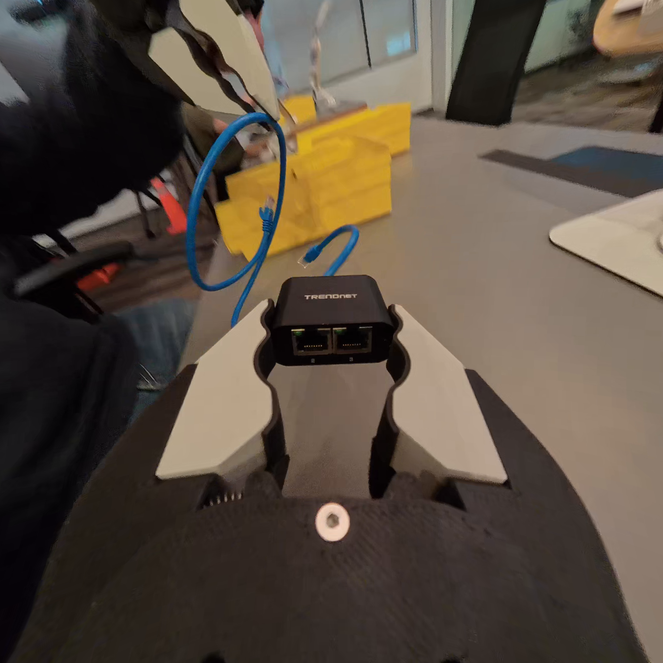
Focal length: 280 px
Depth order question: does the spot at (157, 41) come after the bench at (502, 287) going away from the camera? no
distance camera the spot at (560, 326) about 23.4 centimetres
Which object has the greater depth, the black switch at (330, 319) or the spot at (9, 442)? the spot at (9, 442)
